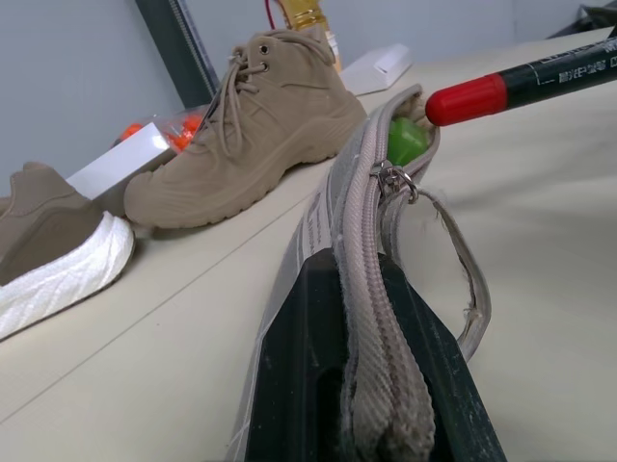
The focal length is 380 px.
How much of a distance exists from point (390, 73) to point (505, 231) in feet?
1.513

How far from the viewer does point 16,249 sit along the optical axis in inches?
11.01

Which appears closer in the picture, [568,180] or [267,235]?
[568,180]

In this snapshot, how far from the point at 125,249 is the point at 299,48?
0.236 meters

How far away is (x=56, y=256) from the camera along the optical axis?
29.4cm

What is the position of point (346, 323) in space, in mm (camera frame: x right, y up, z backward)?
(7, -16, -65)

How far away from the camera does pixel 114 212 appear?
0.358 metres

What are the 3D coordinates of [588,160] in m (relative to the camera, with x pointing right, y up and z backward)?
(0.179, 0.046, -0.237)

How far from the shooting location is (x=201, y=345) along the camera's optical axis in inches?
8.25

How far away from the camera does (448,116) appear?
6.74 inches

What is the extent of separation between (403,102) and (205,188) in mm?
215

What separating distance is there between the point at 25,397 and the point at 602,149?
1.266 feet

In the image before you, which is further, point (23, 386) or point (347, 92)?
point (347, 92)

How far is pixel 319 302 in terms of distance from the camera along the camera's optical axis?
68mm

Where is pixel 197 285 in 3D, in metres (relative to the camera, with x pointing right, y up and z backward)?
(-0.076, -0.037, -0.268)

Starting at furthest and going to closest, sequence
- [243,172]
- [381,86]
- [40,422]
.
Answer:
1. [381,86]
2. [243,172]
3. [40,422]

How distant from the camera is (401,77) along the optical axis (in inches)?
24.80

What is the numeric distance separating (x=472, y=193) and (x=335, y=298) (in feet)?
0.688

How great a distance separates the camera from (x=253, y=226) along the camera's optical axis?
1.048 ft

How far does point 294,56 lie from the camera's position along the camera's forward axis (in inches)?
13.66

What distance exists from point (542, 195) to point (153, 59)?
0.857 metres

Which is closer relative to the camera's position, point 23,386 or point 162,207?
point 23,386

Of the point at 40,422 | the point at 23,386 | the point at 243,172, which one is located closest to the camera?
the point at 40,422
